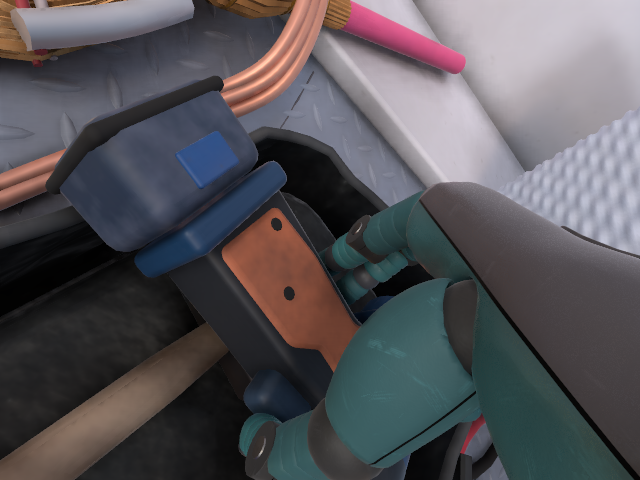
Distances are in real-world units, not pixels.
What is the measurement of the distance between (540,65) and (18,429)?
638 mm

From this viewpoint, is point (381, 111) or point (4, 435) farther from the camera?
point (381, 111)

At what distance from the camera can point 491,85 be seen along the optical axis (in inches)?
22.24

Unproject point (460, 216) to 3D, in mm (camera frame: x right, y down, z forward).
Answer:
(36, -6, 99)

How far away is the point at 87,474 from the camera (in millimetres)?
139

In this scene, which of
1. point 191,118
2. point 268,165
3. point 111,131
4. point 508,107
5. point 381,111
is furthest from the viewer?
point 508,107

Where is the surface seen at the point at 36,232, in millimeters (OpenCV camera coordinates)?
(-98, -3, 133)

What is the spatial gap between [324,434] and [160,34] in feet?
0.937

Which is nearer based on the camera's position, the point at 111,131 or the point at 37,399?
the point at 111,131

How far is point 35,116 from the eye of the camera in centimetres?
20.7

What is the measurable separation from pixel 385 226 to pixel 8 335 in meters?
0.142

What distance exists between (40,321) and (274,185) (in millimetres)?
101

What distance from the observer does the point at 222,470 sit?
0.170 metres

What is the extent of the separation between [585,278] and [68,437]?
0.471ft

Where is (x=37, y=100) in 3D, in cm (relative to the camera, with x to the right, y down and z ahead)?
(-15.4, -7.6, 21.0)

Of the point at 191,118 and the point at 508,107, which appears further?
the point at 508,107

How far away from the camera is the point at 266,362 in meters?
0.151

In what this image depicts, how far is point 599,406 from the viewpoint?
0.049 meters

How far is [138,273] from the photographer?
6.61 inches

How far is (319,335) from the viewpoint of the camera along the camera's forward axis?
0.155 meters

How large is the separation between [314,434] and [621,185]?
32.7 cm

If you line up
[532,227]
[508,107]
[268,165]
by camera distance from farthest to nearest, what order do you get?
[508,107] → [268,165] → [532,227]

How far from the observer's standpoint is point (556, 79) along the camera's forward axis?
1.740 ft
